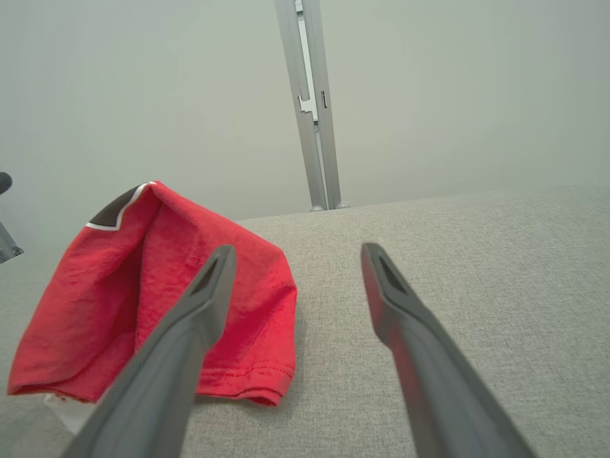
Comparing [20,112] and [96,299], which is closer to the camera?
[96,299]

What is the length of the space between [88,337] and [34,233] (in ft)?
3.29

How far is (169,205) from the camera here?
18.9cm

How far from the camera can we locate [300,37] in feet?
2.03

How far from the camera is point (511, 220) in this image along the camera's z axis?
0.37m

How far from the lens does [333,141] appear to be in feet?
2.34

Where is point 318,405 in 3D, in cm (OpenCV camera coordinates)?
(0.9, 11.8, 21.0)

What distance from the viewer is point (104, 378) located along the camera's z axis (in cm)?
19.2

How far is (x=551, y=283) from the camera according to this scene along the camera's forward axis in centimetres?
27.4

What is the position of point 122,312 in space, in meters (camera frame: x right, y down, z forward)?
(-0.120, 0.055, 0.198)

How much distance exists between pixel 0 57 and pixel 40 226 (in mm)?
460

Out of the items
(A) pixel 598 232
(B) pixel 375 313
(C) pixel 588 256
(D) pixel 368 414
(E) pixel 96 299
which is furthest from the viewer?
(A) pixel 598 232

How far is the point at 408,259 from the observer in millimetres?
329

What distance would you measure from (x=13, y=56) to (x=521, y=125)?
1134 mm

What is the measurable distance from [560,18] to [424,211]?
1.608 feet

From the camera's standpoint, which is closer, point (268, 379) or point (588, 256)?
point (268, 379)

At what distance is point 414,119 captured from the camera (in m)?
0.68

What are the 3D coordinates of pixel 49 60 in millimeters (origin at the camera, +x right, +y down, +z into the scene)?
(-577, -384, 657)

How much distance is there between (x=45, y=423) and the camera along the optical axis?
0.22m

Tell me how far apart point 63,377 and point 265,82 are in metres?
0.63

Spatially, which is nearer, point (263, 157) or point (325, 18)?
point (325, 18)

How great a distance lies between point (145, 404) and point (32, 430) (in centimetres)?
27.3

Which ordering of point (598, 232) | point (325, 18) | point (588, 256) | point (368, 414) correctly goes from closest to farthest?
point (368, 414), point (588, 256), point (598, 232), point (325, 18)
